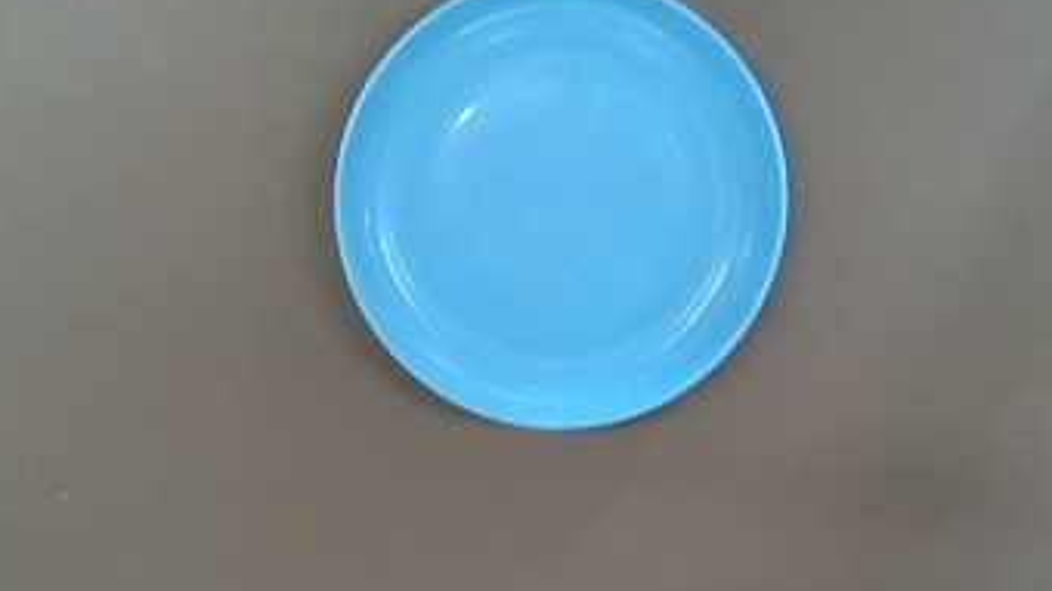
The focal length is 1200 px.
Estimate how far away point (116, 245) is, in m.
0.55
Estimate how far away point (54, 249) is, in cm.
55.2
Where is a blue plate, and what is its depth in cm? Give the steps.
Pixel: (561, 199)
Edges: (335, 201), (787, 201)
Span in pixels = 787 − 335 = 452 px
True span ≈ 20.1 cm
Distance from the camera = focal length × true span / span in pixels = 1200 × 20.1 / 452 = 53.4 cm
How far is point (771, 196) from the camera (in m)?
0.53
